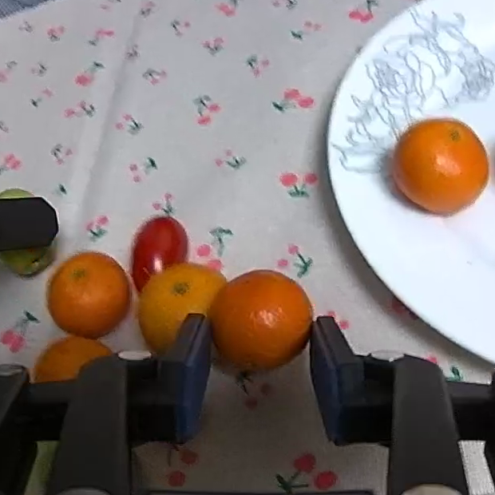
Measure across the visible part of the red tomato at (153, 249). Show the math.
Actual size: about 2.3 cm
Edge pixels: (131, 264), (183, 229)
Size in pixels = sqrt((183 - 131)^2 + (264 - 229)^2) = 63 px
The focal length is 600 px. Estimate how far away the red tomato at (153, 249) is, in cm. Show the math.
Distance = focal length * actual size / size in pixels = 600 * 2.3 / 63 = 21.9 cm
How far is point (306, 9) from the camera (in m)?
0.299
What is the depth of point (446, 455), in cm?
6.6
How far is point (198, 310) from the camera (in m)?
0.178
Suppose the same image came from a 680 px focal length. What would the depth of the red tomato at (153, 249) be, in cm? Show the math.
Distance = focal length * actual size / size in pixels = 680 * 2.3 / 63 = 24.8 cm
